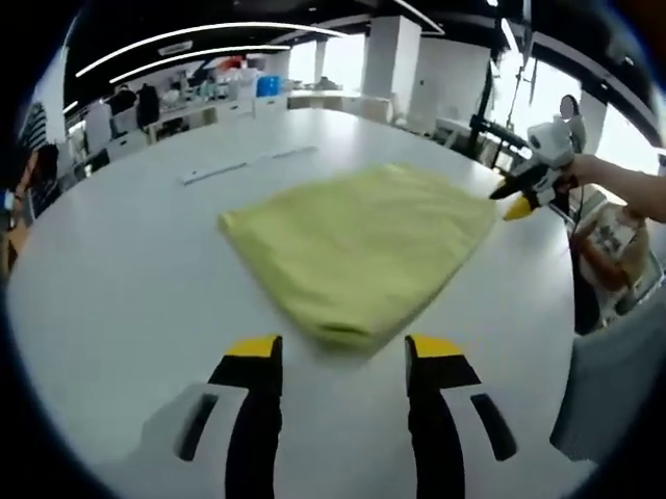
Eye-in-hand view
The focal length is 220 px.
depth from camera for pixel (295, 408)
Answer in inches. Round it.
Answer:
The camera is 4 inches from pixel (295, 408).
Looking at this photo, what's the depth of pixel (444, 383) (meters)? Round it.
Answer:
Somewhere near 0.07 meters.
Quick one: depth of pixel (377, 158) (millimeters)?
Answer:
Pixel (377, 158) sits about 430 millimeters away.
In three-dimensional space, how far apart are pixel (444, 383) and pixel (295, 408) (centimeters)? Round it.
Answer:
They're about 9 centimeters apart.
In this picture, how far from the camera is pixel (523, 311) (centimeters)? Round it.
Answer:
About 17 centimeters.
